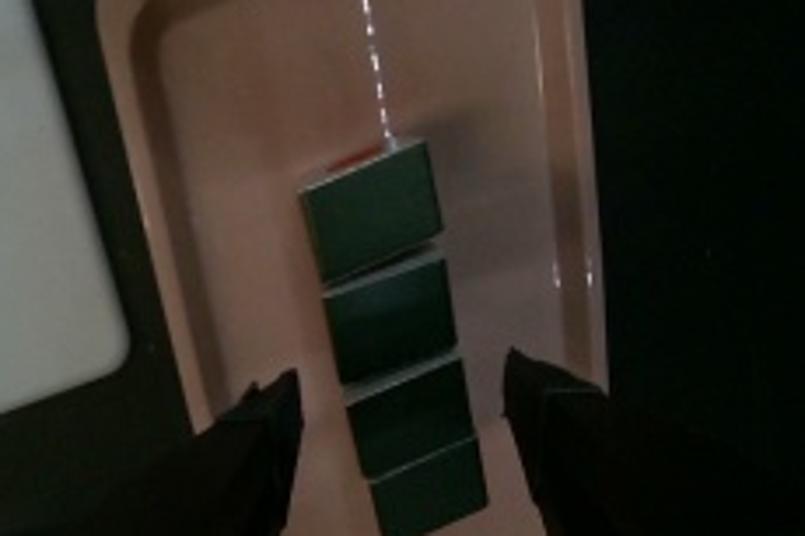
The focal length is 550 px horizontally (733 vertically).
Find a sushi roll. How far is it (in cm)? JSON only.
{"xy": [393, 352], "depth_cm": 15.8}
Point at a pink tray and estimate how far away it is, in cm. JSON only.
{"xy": [208, 229], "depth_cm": 18.1}
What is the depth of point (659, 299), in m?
0.221
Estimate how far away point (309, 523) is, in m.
0.210
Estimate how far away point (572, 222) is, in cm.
20.1
